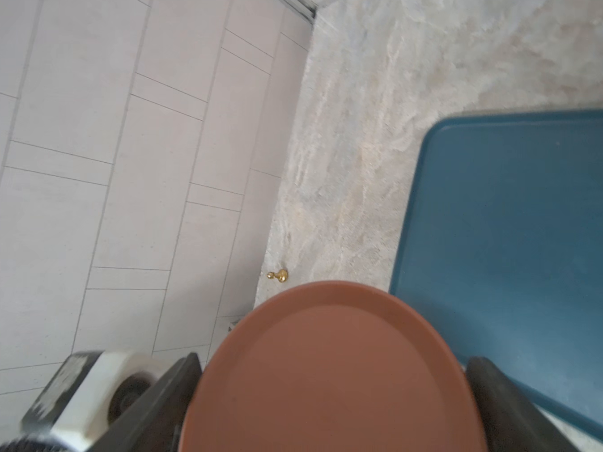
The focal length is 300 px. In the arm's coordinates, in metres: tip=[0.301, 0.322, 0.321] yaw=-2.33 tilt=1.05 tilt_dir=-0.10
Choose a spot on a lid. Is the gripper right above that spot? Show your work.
Lid: pixel (334, 370)
Where the gripper would land: (333, 372)
Offset right in the image ≈ 0.008 m
Offset up in the image ≈ 0.003 m
Image right, in the arm's axes = (cos(yaw), sin(yaw)) = (cos(-2.33), sin(-2.33)) = (-0.688, -0.725)
Image up, in the arm's axes = (-sin(yaw), cos(yaw)) = (0.725, -0.688)
Move = offset right * image right + offset up * image up = 0.008 * (-0.688, -0.725) + 0.003 * (0.725, -0.688) = (-0.003, -0.008) m
New position = tip + move = (0.301, 0.322) + (-0.003, -0.008) = (0.298, 0.314) m
Distance to move = sqrt((-0.003)^2 + (-0.008)^2) = 0.009 m
Lined up (within 0.02 m)? 0.009 < 0.02, so yes
